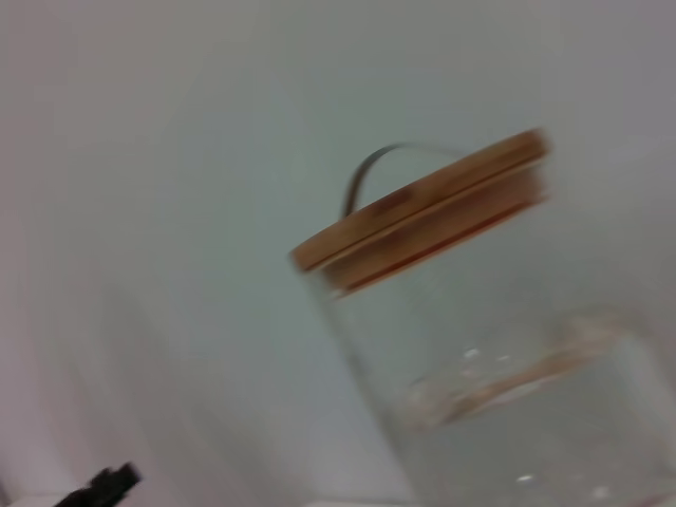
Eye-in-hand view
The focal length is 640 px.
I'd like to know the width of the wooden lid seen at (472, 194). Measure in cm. ~3 cm.
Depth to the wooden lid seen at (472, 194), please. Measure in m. ~0.29 m.
